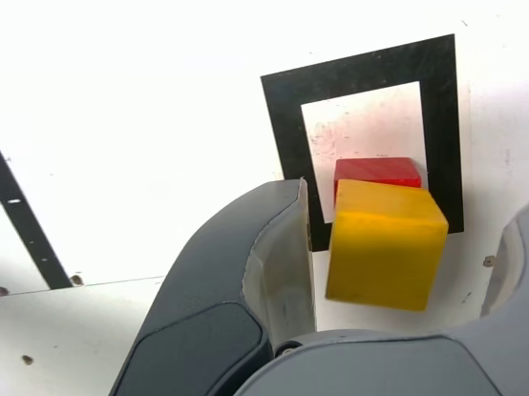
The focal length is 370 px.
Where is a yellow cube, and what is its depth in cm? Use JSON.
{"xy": [386, 245], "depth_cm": 13.6}
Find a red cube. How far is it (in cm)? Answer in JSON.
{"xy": [376, 169], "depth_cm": 18.6}
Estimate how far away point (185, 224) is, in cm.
23.5
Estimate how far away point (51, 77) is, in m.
0.21
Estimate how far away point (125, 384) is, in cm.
6.2
